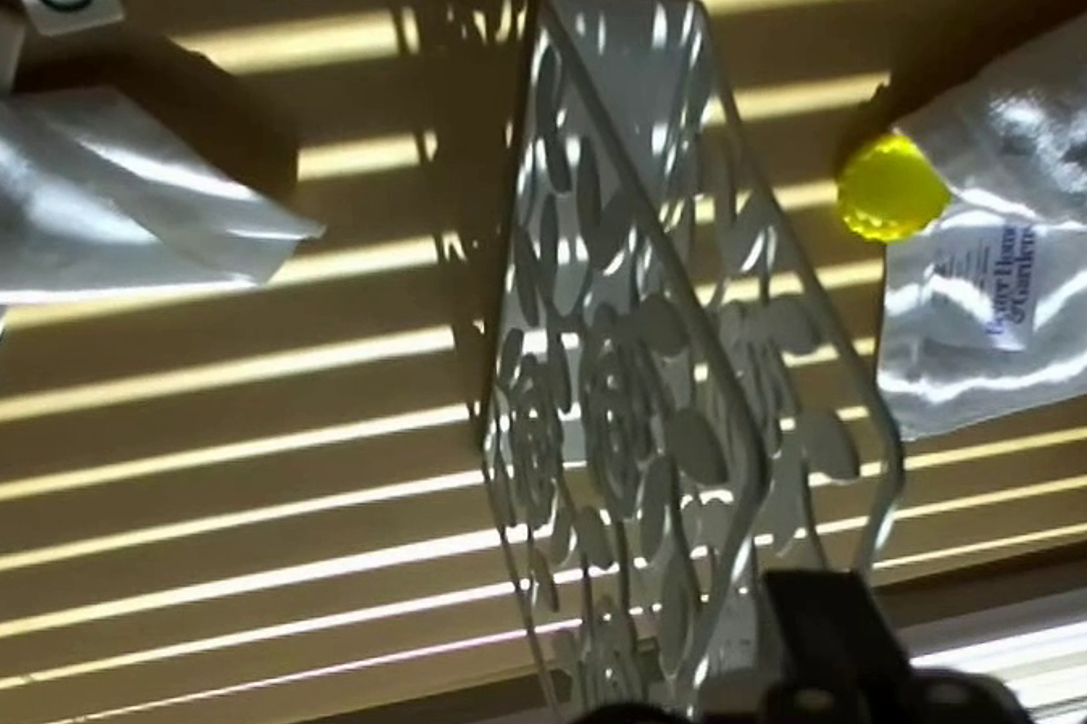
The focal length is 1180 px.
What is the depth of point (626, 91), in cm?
28.0
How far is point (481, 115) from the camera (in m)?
0.30
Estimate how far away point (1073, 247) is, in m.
0.36
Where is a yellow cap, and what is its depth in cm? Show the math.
Location: (891, 187)
Endpoints: (847, 227), (925, 159)
Apparent size = √((925 − 847)² + (227 − 159)²) = 103 px
Real size ≈ 2.8 cm
Distance from the camera = focal length × real size / apparent size = 1180 × 2.8 / 103 = 32.1 cm
